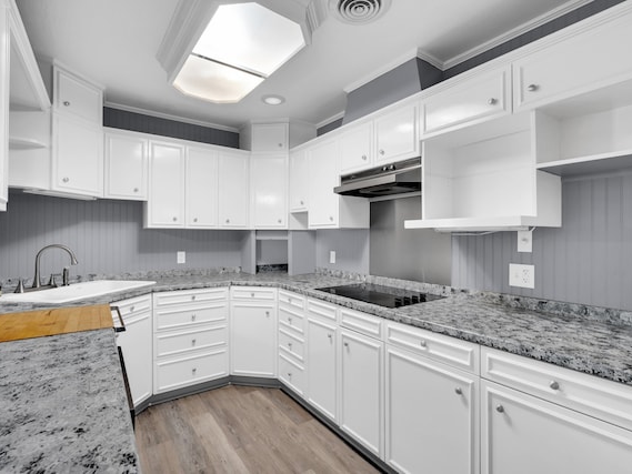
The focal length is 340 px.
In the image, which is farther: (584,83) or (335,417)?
(335,417)

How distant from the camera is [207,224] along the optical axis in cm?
329

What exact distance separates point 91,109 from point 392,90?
2275 millimetres

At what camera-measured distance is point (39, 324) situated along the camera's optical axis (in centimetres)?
140

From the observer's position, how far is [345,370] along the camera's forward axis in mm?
2173

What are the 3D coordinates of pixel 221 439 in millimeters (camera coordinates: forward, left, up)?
(2249, 617, -1325)

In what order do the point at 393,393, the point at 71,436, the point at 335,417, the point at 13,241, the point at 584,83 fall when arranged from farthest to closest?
the point at 13,241 > the point at 335,417 > the point at 393,393 > the point at 584,83 > the point at 71,436

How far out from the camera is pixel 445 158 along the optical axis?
2.18m

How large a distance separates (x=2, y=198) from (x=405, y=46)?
7.19 feet

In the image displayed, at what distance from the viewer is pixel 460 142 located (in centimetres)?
208

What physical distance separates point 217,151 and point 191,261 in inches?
44.7

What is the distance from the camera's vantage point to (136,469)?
1.66ft

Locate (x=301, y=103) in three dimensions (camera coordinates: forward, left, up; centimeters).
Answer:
(306, 13, 120)

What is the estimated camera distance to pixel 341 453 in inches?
82.3

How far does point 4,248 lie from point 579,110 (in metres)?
3.81

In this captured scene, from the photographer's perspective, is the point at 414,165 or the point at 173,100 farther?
the point at 173,100

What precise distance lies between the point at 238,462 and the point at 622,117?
2.68m

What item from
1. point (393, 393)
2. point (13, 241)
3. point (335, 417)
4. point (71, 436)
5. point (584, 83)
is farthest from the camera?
point (13, 241)

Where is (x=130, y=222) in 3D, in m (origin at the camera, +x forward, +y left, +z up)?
(3.20, 1.71, 0.13)

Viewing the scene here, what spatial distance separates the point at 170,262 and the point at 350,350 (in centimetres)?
212

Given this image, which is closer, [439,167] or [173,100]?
[439,167]

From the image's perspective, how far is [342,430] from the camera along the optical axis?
2197mm

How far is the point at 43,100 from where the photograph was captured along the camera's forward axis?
87.5 inches
